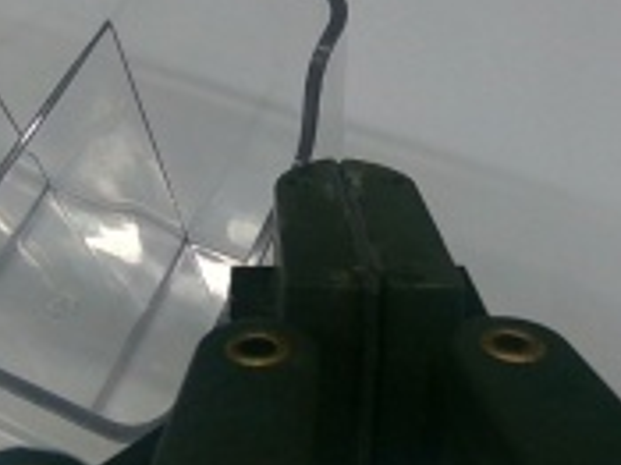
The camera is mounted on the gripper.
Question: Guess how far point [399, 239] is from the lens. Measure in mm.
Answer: 87 mm.

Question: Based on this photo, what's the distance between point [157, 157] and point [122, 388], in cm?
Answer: 6.7 cm.

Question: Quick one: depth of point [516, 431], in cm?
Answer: 6.4 cm.

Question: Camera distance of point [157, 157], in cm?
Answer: 21.4 cm.

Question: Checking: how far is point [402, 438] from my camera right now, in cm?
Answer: 8.3 cm.

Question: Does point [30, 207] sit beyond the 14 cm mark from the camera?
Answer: Yes.

